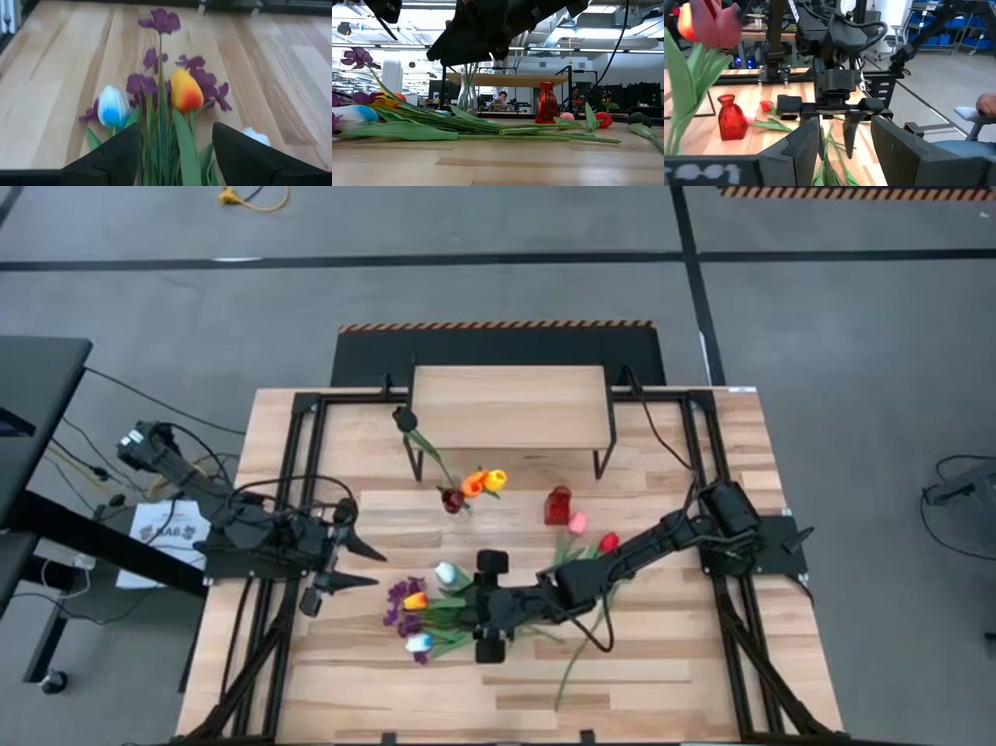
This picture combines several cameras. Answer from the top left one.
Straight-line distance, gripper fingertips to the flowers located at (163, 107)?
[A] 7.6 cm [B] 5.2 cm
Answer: [A] 7.6 cm
